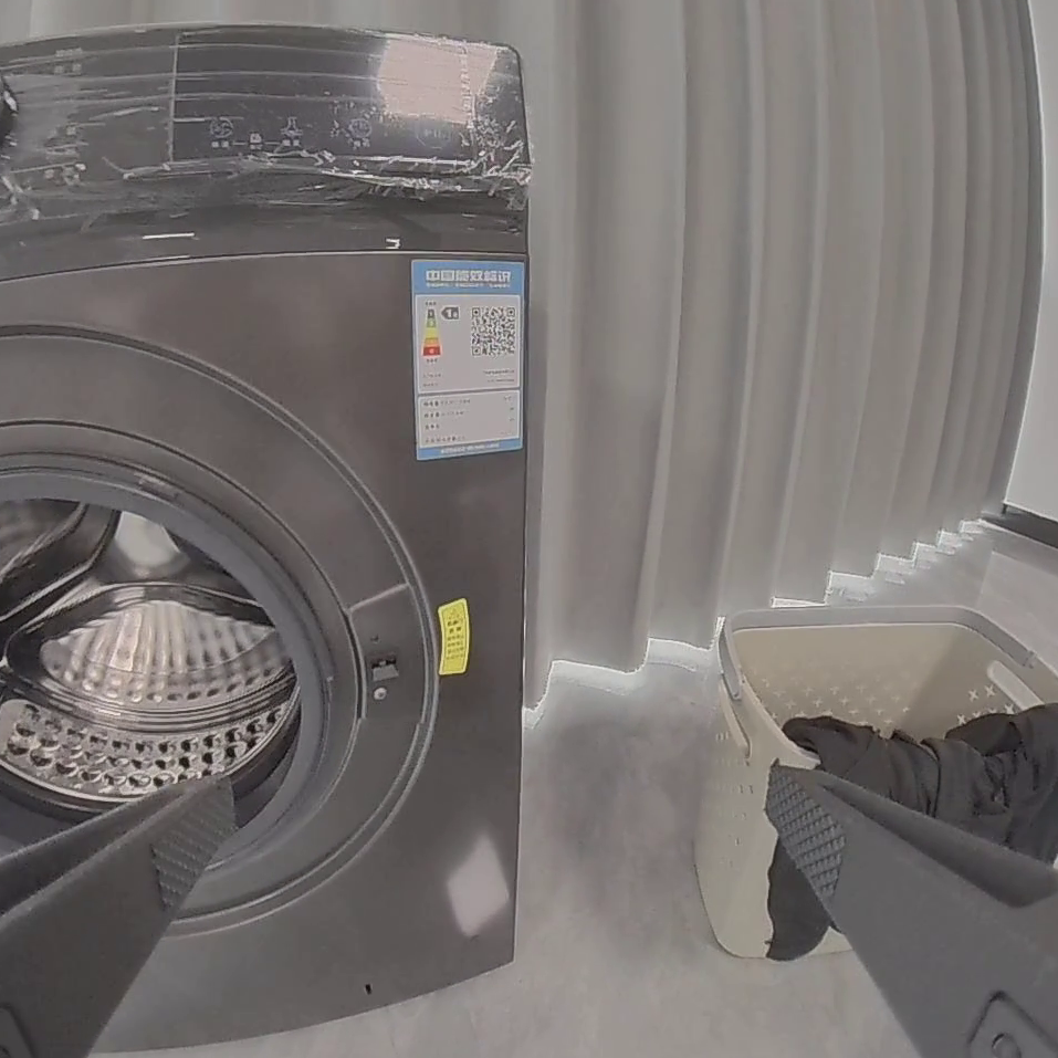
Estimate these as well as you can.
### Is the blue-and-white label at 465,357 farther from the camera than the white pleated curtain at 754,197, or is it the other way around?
white pleated curtain

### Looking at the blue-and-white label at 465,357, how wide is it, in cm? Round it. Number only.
6

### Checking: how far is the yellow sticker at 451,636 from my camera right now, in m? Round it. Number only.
0.36

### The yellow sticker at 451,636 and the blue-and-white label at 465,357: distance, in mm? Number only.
175

